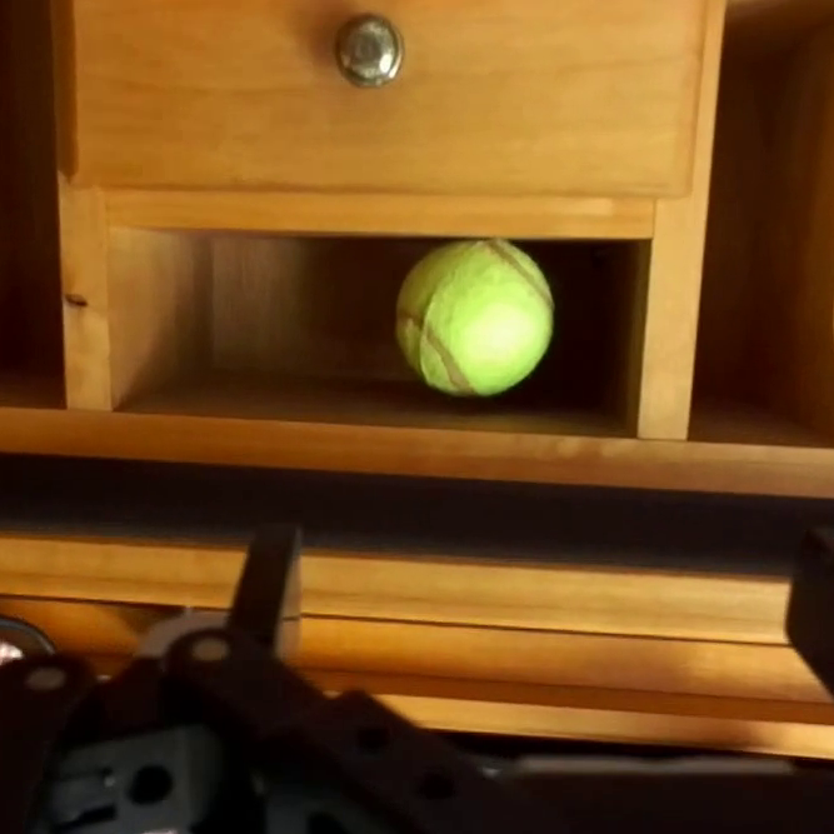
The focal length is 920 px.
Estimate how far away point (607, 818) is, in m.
0.086
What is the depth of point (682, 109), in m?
0.297
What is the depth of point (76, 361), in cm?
34.4
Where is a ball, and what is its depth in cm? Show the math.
Position in the image: (477, 291)
Opposite edges: (396, 317), (552, 317)
Span in the image = 552 - 396 = 156 px
Actual span ~ 6.0 cm
Depth = focal length * actual span / span in the image = 920 * 6.0 / 156 = 35.4 cm
